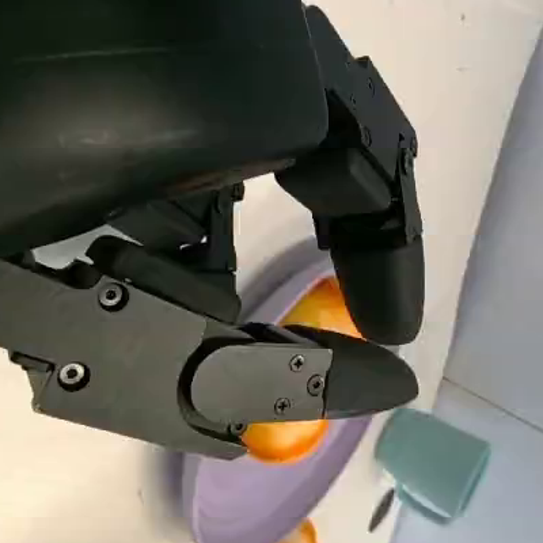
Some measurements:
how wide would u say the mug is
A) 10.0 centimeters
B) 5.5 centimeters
A)
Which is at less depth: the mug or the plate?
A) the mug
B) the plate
B)
